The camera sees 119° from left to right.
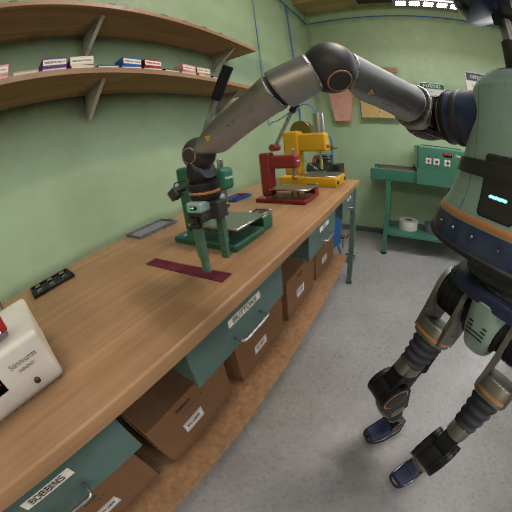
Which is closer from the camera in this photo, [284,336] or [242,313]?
[242,313]

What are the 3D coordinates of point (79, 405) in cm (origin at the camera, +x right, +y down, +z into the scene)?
(-25.4, 21.5, 24.6)

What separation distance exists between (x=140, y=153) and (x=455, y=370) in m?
1.999

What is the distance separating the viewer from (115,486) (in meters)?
0.405

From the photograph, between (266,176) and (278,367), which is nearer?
(278,367)

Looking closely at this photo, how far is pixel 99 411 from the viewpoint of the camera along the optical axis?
0.244 meters

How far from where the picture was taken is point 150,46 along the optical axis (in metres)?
0.797

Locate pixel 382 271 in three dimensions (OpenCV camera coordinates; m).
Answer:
(1.173, 0.144, 2.085)

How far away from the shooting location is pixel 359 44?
1971 mm

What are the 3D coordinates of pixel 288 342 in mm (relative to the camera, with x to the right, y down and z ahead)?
(158, 422, 1148)

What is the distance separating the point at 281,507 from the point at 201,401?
1.862 feet

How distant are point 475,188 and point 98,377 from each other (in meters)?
0.678

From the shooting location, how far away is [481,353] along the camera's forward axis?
393 mm

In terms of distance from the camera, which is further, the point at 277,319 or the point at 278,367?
the point at 277,319

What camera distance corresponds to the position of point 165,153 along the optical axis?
1.055m

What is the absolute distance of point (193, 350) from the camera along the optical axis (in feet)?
1.380

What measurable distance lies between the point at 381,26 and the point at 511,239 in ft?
10.573

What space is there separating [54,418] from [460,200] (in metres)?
0.736

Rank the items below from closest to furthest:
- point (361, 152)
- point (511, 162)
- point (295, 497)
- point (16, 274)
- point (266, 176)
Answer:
1. point (511, 162)
2. point (16, 274)
3. point (295, 497)
4. point (266, 176)
5. point (361, 152)

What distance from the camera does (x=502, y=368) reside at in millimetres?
851

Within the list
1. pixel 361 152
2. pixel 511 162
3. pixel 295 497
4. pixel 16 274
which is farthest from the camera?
pixel 361 152

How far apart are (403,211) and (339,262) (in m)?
1.541

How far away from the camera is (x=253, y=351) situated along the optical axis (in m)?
0.987
